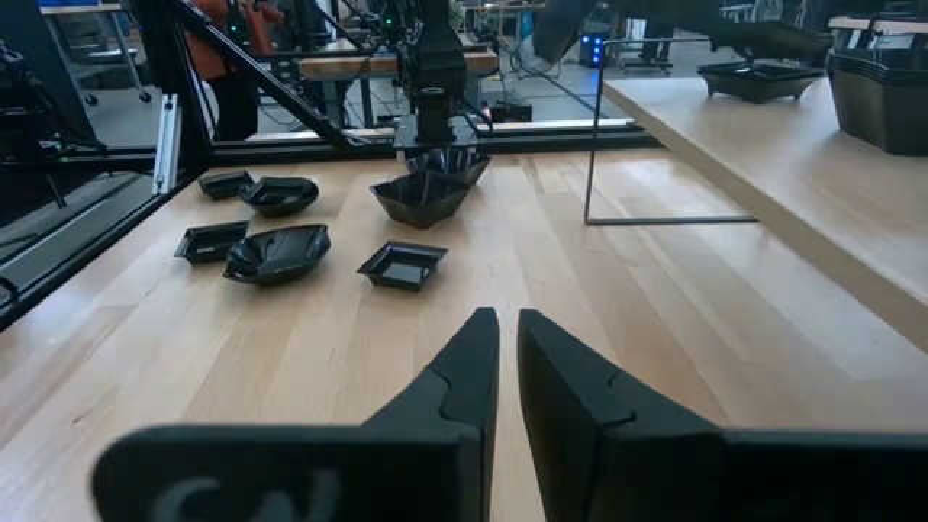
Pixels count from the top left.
Only counting the approach direction, the small glossy black square plate at column 400, row 266 is forward of the fingertip plane by 30.7 cm.
The off-center distance of the small glossy black square plate at column 400, row 266 from the gripper centerline is 6.8 cm to the left.
